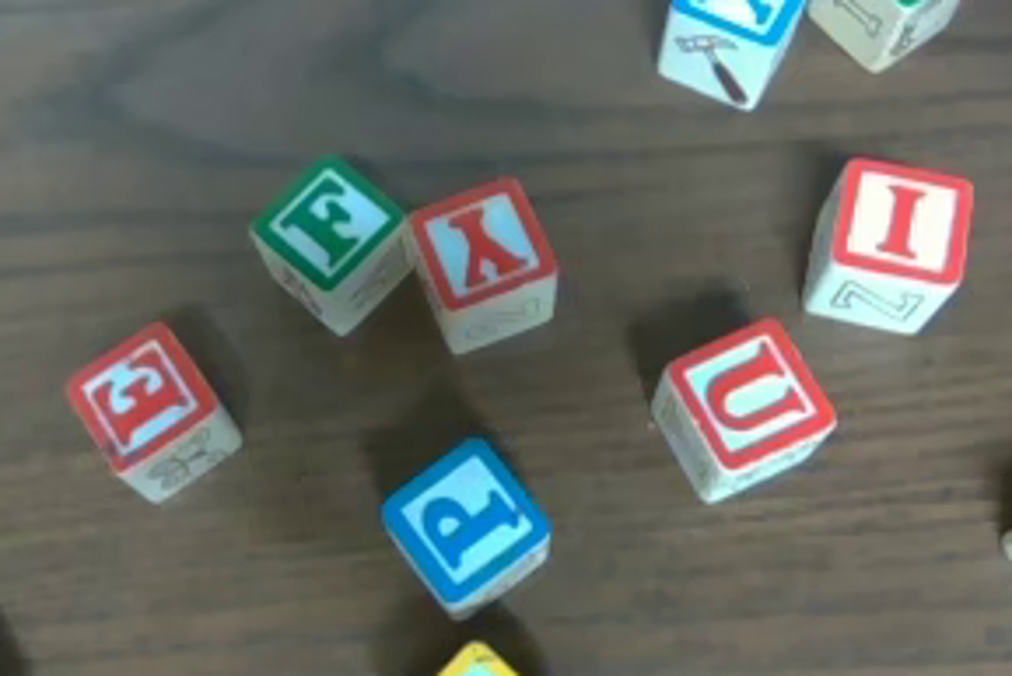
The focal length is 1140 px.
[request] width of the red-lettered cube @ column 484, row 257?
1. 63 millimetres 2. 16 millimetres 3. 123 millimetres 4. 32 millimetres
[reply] 4
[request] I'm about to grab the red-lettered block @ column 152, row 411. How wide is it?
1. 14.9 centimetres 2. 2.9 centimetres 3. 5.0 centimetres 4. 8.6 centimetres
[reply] 2
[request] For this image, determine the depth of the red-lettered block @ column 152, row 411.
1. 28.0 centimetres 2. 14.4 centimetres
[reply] 1
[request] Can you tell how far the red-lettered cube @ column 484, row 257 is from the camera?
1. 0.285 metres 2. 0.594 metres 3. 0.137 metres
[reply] 1
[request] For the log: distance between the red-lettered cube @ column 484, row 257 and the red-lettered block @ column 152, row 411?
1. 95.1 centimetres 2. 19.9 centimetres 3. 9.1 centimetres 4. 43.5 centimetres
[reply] 3
